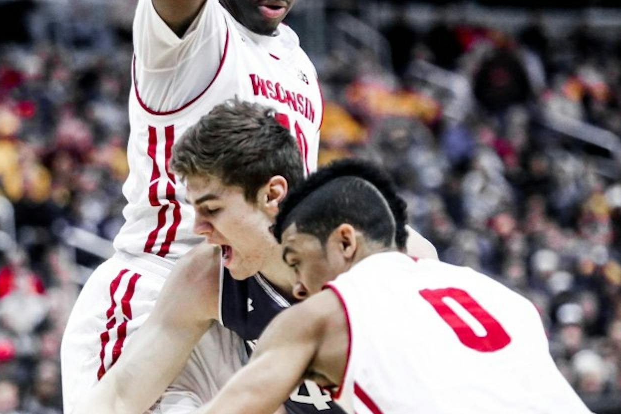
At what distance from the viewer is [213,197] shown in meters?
3.99

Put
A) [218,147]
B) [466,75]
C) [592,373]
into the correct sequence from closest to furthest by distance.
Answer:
[218,147] → [592,373] → [466,75]

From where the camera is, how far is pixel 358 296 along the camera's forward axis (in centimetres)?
327

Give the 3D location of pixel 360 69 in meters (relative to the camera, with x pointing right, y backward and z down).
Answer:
(0.66, -18.00, -1.84)

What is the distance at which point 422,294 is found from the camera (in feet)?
11.0

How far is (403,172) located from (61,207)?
4347 mm

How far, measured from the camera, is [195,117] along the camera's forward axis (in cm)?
427

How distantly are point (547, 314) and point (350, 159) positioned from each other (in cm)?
1084

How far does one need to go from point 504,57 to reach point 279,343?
15.9 meters

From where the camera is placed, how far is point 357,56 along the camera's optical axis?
61.3 ft

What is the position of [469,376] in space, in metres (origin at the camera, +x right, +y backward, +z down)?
(0.38, -3.26, 0.41)

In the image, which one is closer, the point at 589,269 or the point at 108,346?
the point at 108,346

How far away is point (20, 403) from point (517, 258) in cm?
633

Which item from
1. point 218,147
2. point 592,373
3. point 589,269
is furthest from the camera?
point 589,269

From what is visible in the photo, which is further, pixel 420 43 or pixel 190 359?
pixel 420 43

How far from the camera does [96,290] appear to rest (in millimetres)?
4469

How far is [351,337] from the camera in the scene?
3266mm

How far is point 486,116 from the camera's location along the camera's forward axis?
59.7 feet

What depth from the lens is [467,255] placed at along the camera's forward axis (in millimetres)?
14189

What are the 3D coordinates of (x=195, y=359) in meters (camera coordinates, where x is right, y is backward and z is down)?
(-0.38, -4.47, 0.51)

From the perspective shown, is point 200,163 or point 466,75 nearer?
point 200,163

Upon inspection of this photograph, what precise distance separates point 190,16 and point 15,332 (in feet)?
25.7

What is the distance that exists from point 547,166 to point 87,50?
599cm
